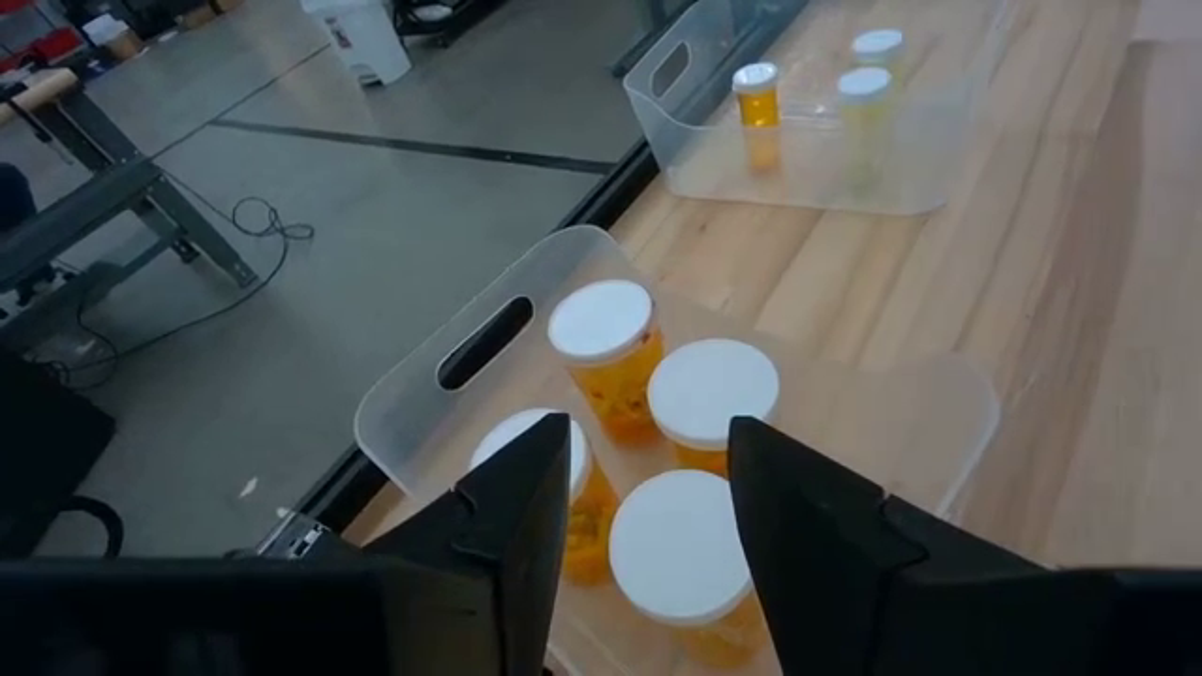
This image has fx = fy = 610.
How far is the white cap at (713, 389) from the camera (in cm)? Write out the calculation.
True span ≈ 4.6 cm
Endpoints: (659, 427), (763, 355)
Span in the image = sqrt((763 - 659)^2 + (427 - 355)^2) = 126 px
Depth = focal length * true span / span in the image = 610 * 4.6 / 126 = 22.3 cm
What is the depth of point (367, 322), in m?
2.001
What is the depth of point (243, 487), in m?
1.601
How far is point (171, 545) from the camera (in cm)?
151.1
